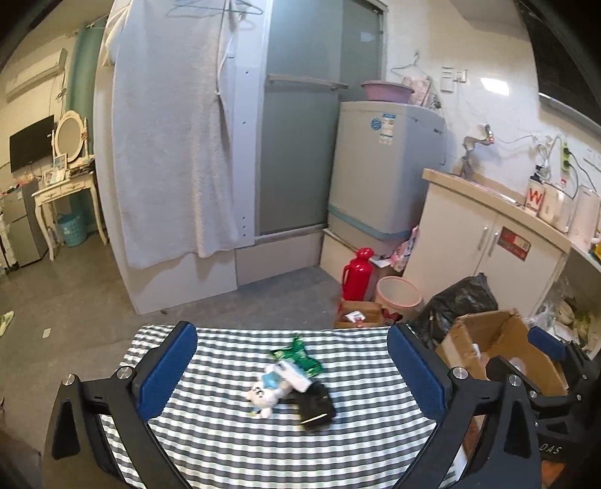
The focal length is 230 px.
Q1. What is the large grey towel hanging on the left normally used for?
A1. Drying off after washing

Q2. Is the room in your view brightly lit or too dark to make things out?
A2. Brightly lit

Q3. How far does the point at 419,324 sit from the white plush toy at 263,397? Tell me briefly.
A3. About 82.7 cm.

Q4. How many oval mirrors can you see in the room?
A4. There is one oval mirror.

